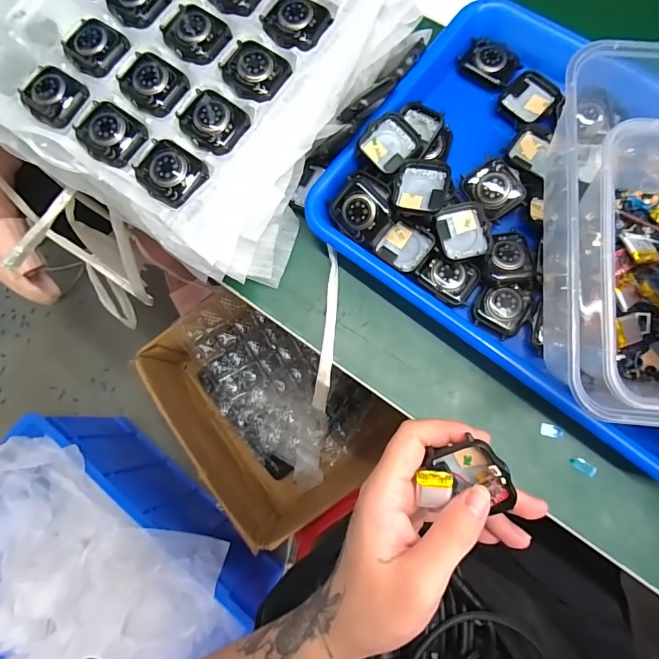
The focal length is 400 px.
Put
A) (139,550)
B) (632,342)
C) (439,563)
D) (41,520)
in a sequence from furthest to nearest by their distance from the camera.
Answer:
(41,520) → (139,550) → (632,342) → (439,563)

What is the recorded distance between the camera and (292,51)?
28.2 centimetres

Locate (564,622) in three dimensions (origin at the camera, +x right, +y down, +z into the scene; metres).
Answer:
(0.218, 0.271, 0.369)

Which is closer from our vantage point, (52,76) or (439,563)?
(439,563)

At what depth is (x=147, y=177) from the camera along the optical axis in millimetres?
268

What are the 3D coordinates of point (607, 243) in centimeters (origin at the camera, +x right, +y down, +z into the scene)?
(15.2, -4.7, 21.7)

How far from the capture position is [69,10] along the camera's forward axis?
0.986 ft

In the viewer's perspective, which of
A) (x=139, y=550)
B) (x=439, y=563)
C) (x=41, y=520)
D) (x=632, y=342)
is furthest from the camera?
(x=41, y=520)

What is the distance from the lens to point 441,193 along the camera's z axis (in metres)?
0.292

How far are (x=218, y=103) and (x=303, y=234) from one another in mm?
109

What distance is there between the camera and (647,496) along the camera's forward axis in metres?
0.277

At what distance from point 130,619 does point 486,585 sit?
0.606m

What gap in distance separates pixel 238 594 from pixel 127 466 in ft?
1.105

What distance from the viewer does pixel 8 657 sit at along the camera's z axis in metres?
0.714

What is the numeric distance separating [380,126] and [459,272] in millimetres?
128

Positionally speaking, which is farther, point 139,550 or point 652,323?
point 139,550

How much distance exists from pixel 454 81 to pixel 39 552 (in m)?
0.923

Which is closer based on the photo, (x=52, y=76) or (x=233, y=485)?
(x=52, y=76)

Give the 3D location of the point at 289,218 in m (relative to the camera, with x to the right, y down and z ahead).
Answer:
(-0.032, -0.090, 0.323)

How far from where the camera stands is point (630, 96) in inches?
12.06

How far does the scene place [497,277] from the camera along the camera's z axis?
29.3 centimetres

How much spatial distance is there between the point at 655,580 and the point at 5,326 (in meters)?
1.404

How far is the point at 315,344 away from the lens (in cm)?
30.8
